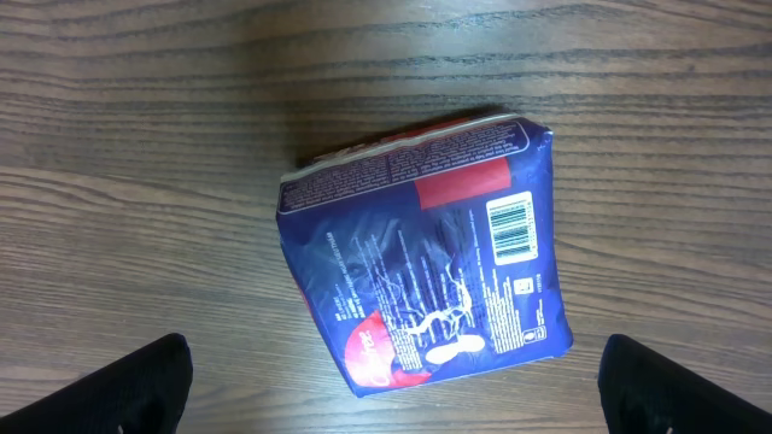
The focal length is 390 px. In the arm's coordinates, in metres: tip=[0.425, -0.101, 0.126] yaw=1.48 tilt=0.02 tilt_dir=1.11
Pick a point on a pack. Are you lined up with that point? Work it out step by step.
Pack: at (414, 215)
Where the gripper would land: (381, 219)
Offset right in the image ~ 0.014 m
Offset up in the image ~ 0.002 m
Image right, in the arm's axes = (cos(yaw), sin(yaw)) = (cos(1.48), sin(1.48)) = (0.091, 0.996)
Image up, in the arm's axes = (-sin(yaw), cos(yaw)) = (-0.996, 0.091)
Move = offset right * image right + offset up * image up = 0.014 * (0.091, 0.996) + 0.002 * (-0.996, 0.091) = (-0.001, 0.014) m
New position = tip + move = (0.425, -0.101) + (-0.001, 0.014) = (0.424, -0.087) m
Length of the move = sqrt((-0.001)**2 + 0.014**2) = 0.014 m
Lined up (within 0.02 m)? 0.014 < 0.02, so yes
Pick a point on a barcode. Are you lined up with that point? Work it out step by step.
Barcode: at (510, 210)
Where the gripper would land: (381, 219)
Offset right in the image ~ 0.053 m
Offset up in the image ~ 0.004 m
Image right, in the arm's axes = (cos(yaw), sin(yaw)) = (cos(1.48), sin(1.48)) = (0.091, 0.996)
Image up, in the arm's axes = (-sin(yaw), cos(yaw)) = (-0.996, 0.091)
Move = offset right * image right + offset up * image up = 0.053 * (0.091, 0.996) + 0.004 * (-0.996, 0.091) = (0.001, 0.053) m
New position = tip + move = (0.425, -0.101) + (0.001, 0.053) = (0.426, -0.048) m
Length of the move = sqrt(0.001**2 + 0.053**2) = 0.053 m
Lined up (within 0.02 m)? 0.053 >= 0.02, so no
